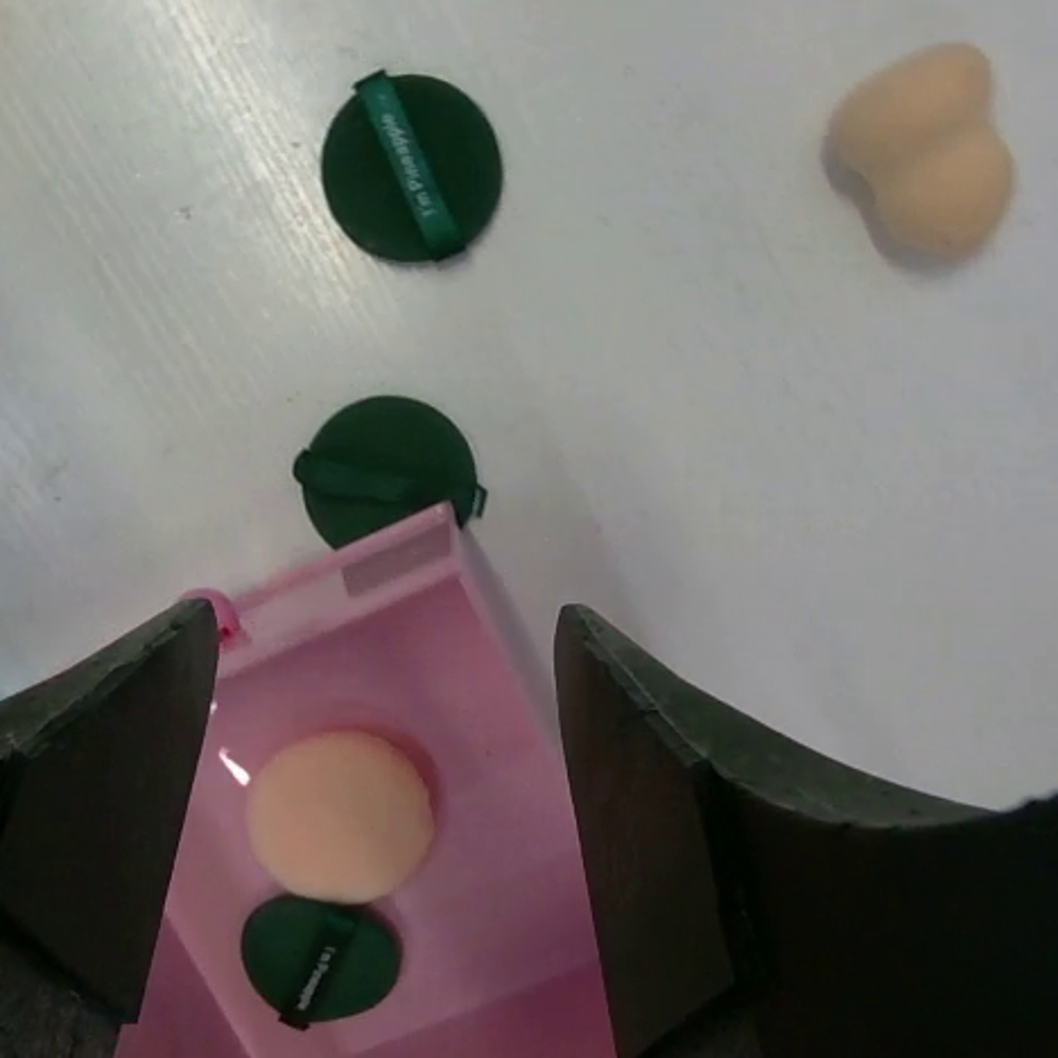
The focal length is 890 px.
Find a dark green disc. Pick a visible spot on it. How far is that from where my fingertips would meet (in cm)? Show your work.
Where the fingertips would meet: pixel (380, 623), depth ~ 14.9 cm
Dark green disc: pixel (322, 961), depth ~ 27.9 cm
Ahead = object depth - fingertip depth = 27.9 - 14.9 = 13.0 cm
Right of the fingertips ~ -2.4 cm
Down from the fingertips ~ 12.4 cm
Straight-line distance = sqrt(ahead**2 + right**2 + down**2) = sqrt(13.0**2 + (-2.4)**2 + 12.4**2) = 18.1 cm
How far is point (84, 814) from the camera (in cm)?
9.3
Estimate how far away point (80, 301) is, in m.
0.268
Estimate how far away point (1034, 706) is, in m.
0.286
